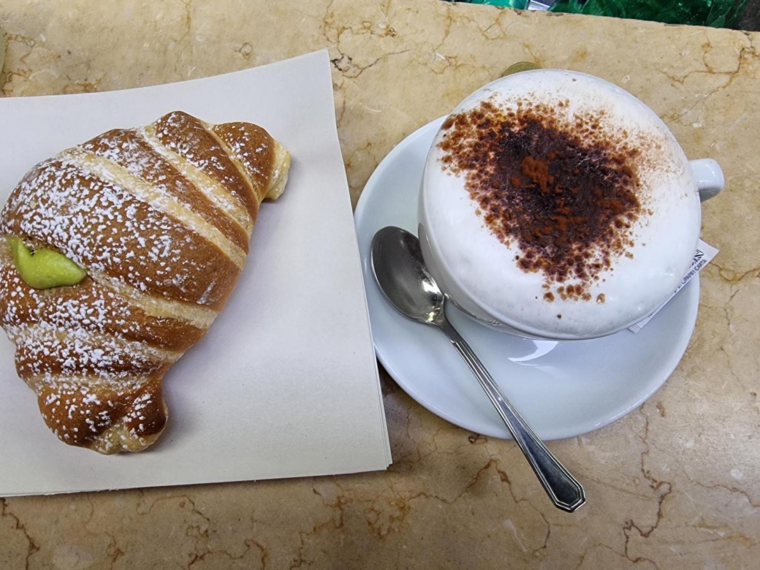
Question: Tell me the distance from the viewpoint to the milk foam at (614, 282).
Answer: 248 millimeters

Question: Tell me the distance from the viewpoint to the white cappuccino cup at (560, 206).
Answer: 254 millimeters

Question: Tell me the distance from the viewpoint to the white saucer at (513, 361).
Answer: 310 millimeters

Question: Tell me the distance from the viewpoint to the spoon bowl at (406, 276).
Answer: 310 millimeters

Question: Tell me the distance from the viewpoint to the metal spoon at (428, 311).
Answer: 307 millimeters

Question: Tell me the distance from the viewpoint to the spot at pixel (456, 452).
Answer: 325 millimeters

